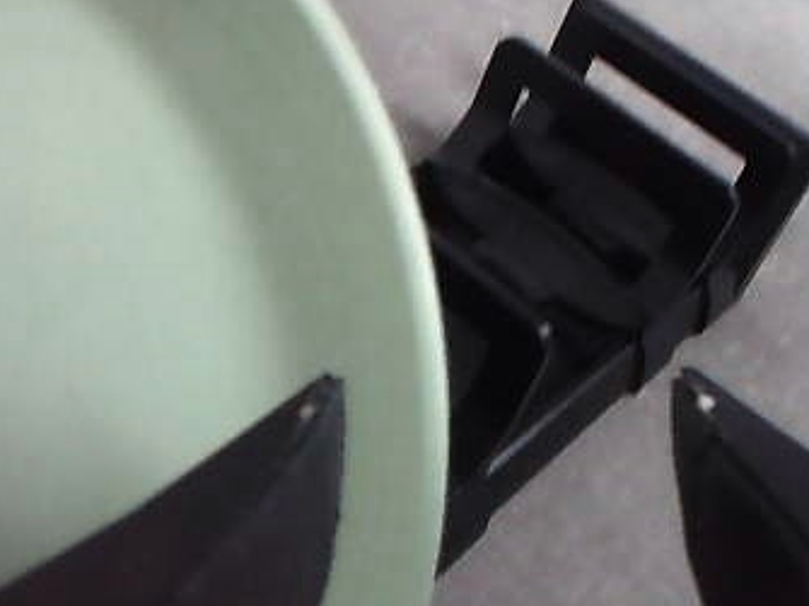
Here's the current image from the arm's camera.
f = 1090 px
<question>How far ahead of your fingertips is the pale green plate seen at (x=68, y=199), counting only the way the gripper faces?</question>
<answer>Around 3.0 inches</answer>
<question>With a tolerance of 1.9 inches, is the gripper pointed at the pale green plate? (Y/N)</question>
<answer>N</answer>
